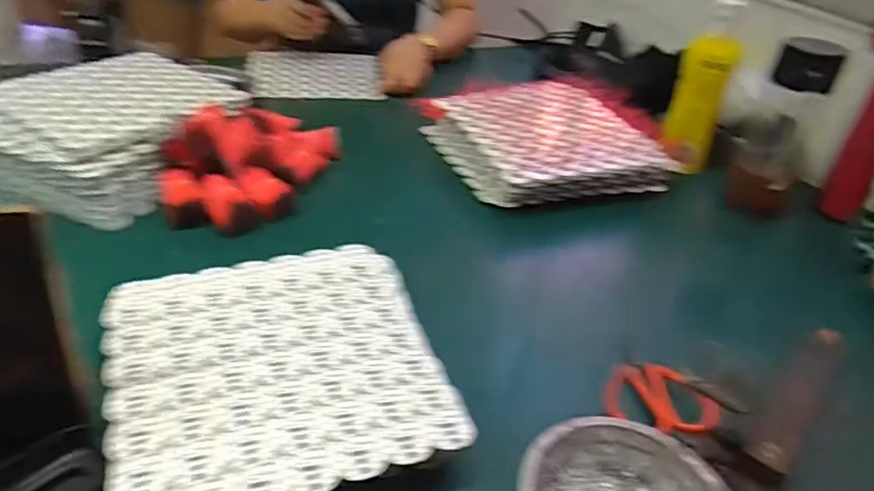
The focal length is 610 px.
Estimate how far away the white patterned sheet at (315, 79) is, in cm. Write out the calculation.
Edges: (244, 72), (379, 74)
Actual size ≈ 22.4 cm
Size in pixels = √((379 − 244)² + (74 − 72)²) = 135 px
Depth = focal length × actual size / size in pixels = 610 × 22.4 / 135 = 101.2 cm
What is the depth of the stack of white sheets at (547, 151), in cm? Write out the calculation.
Edges: (437, 153), (656, 127)
Actual size ≈ 29.2 cm
Size in pixels = √((656 − 437)² + (153 − 127)²) = 221 px
Depth = focal length × actual size / size in pixels = 610 × 29.2 / 221 = 80.6 cm
